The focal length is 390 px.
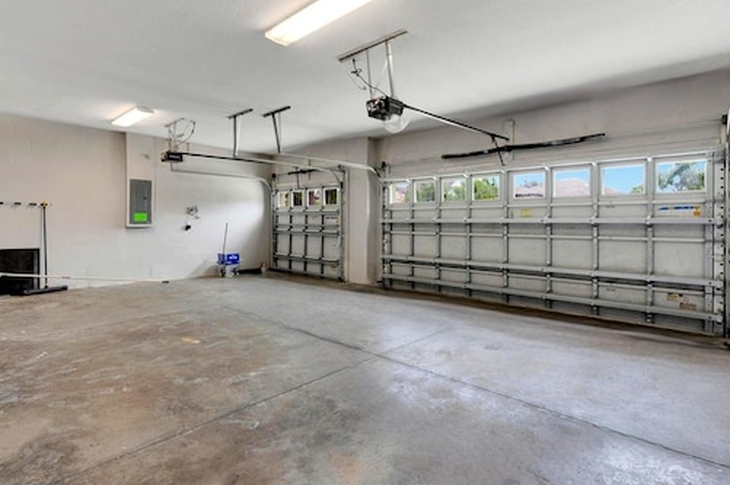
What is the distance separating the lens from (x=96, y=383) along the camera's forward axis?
9.79 feet

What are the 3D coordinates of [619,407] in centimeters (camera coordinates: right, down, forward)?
(171, 110, 264)

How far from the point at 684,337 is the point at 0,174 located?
31.8 feet

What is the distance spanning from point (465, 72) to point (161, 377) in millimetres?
4051

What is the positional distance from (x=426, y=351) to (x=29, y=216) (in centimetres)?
690

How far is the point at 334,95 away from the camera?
490cm

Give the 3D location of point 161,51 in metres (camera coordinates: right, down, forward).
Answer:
(-1.97, -1.85, 3.65)

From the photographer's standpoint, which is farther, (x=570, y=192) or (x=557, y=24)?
(x=570, y=192)

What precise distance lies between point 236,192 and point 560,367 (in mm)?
7925

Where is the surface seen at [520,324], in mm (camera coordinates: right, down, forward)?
(1930, 995, 4814)

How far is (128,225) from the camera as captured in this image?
7498 millimetres

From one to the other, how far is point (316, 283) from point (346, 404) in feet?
18.2

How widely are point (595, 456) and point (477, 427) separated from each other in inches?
24.1

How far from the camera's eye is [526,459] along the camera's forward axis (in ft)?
6.80

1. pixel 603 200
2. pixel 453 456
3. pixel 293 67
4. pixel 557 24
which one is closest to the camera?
pixel 453 456

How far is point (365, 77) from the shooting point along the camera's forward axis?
4.25m

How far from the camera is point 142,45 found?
3.53 m

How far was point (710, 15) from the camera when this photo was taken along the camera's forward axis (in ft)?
9.36

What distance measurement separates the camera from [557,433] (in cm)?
232

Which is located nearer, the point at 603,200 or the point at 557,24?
the point at 557,24

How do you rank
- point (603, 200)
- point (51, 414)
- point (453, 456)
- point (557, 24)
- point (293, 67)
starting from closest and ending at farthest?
point (453, 456)
point (51, 414)
point (557, 24)
point (293, 67)
point (603, 200)

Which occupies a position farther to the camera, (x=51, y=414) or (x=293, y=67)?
(x=293, y=67)

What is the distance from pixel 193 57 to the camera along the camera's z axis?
377 cm
